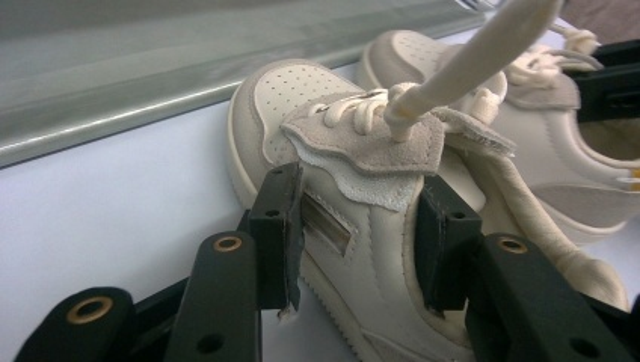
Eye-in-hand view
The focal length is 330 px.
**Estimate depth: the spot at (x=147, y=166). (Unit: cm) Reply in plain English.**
From the look of it, the spot at (x=147, y=166) is 14.4 cm from the camera.

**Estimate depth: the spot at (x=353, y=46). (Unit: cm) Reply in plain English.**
From the look of it, the spot at (x=353, y=46) is 23.1 cm from the camera.

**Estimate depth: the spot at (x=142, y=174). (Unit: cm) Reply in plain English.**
From the look of it, the spot at (x=142, y=174) is 14.1 cm from the camera.

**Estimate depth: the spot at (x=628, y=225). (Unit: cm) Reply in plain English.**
From the look of it, the spot at (x=628, y=225) is 19.2 cm from the camera.

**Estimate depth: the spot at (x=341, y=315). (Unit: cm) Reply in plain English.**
From the look of it, the spot at (x=341, y=315) is 9.7 cm from the camera.

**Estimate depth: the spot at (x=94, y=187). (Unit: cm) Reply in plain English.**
From the look of it, the spot at (x=94, y=187) is 13.3 cm from the camera.

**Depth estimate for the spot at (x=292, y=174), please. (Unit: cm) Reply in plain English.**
The spot at (x=292, y=174) sits 9.4 cm from the camera.

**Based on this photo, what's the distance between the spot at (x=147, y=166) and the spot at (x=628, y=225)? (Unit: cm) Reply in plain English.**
The distance of the spot at (x=147, y=166) from the spot at (x=628, y=225) is about 26.5 cm.

